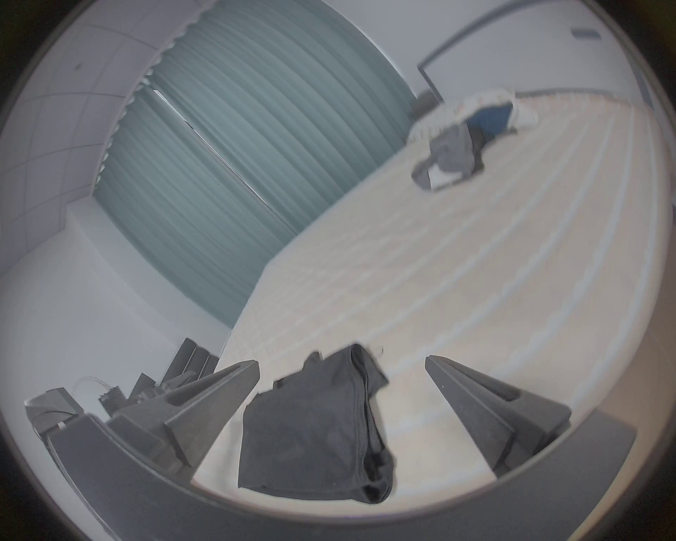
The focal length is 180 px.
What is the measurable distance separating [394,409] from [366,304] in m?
0.20

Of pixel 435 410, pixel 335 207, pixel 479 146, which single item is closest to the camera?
pixel 435 410

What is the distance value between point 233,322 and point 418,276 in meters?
2.59

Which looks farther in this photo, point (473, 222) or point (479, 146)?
point (479, 146)

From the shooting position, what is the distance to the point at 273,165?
1.41m

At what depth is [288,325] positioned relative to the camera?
51.2cm

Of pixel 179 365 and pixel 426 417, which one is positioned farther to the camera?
pixel 179 365

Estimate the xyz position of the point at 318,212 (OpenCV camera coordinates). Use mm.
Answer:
(-181, -542, 1664)

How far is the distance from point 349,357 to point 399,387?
0.08m

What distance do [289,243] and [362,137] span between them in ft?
3.67

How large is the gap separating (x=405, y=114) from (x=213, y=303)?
2981 millimetres

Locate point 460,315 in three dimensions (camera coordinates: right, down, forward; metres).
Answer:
(0.166, 0.060, 0.215)

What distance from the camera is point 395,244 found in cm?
42.8

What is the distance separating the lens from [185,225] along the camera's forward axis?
1.56 meters

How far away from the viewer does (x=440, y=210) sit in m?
0.39

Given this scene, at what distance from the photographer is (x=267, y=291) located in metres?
0.93

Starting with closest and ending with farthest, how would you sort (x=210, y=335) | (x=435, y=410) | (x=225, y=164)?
(x=435, y=410)
(x=225, y=164)
(x=210, y=335)

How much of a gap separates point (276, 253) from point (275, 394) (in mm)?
1656

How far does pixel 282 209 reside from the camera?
1.62 metres

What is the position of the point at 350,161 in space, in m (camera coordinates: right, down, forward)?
(0.115, -0.964, 1.462)

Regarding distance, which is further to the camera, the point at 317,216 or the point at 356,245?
the point at 317,216

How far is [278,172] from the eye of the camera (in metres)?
1.45

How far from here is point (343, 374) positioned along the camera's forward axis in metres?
0.26
